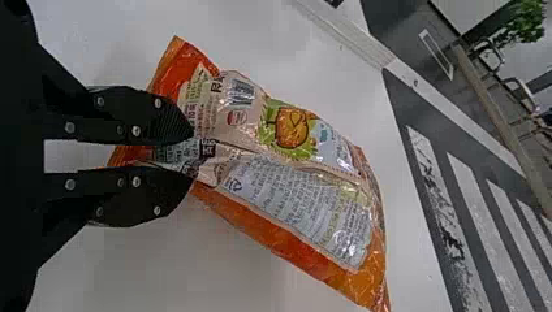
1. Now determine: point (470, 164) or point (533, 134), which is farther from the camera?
point (533, 134)
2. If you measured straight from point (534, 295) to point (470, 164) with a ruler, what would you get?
1.44 m
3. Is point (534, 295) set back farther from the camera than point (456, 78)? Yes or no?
no
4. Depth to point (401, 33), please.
4.63 m
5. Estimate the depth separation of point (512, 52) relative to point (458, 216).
6.82 m
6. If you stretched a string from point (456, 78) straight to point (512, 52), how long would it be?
5.81 m
